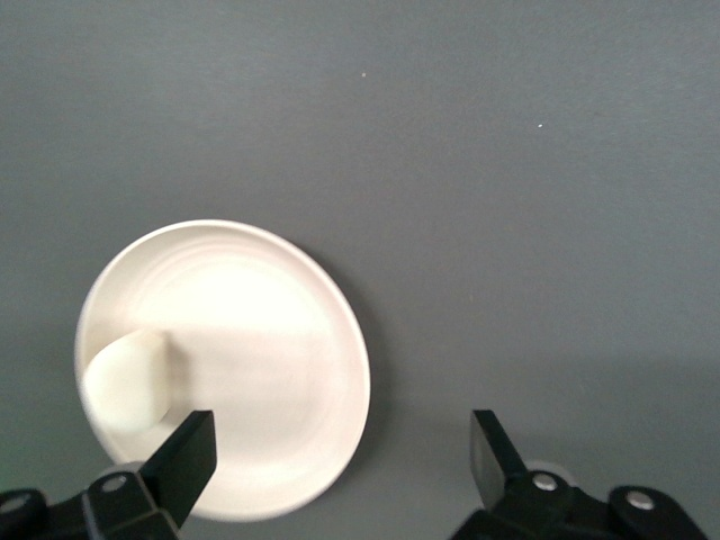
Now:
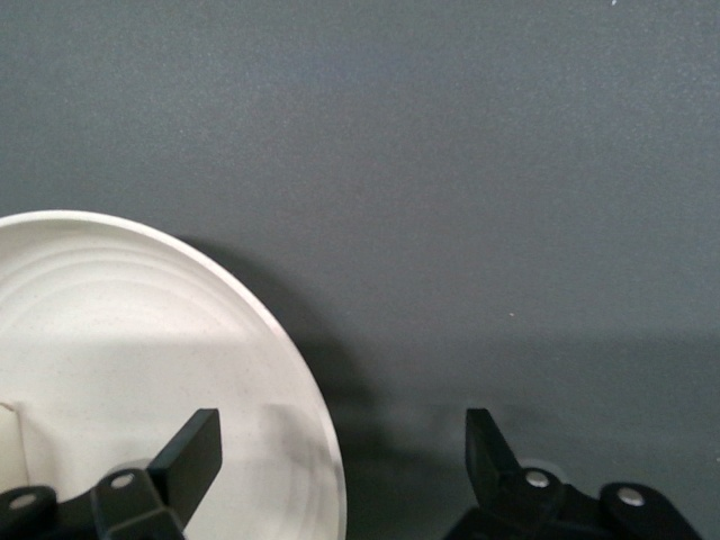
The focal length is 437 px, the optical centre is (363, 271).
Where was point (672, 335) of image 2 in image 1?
[558, 316]
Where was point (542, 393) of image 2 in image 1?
[482, 344]
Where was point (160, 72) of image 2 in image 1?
[269, 138]
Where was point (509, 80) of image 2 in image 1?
[475, 162]
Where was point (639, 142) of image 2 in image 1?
[547, 204]
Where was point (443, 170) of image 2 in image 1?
[434, 211]
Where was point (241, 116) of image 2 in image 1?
[316, 169]
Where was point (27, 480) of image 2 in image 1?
[170, 377]
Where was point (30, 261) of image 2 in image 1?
[185, 246]
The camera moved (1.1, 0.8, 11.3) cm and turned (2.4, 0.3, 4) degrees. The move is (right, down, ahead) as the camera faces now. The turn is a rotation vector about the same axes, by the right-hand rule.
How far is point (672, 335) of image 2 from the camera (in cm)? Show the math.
Same point in image 1: (558, 316)
Lens distortion: small
With the camera's turn undone = (558, 316) rotated by (-2.4, -0.3, -4) degrees = (559, 321)
Shift in x = 559 − 672 = -113 px
Pixels from centre = 559 − 363 = 196 px
Depth = (focal length × move right − pixels from centre × move ahead) / shift = (437 × 1.1 − 196 × 11.3) / (-113) = (480.7 − 2214.8) / (-113) = -1734.1 / (-113) = 15.3 cm
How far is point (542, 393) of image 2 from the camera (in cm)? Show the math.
Same point in image 1: (482, 344)
Lens distortion: small
With the camera's turn undone = (482, 344) rotated by (-2.4, -0.3, -4) degrees = (486, 354)
Shift in x = 486 − 542 = -56 px
Pixels from centre = 486 − 363 = 123 px
Depth = (focal length × move right − pixels from centre × move ahead) / shift = (437 × 1.1 − 123 × 11.3) / (-56) = (480.7 − 1389.9) / (-56) = -909.2 / (-56) = 16.2 cm
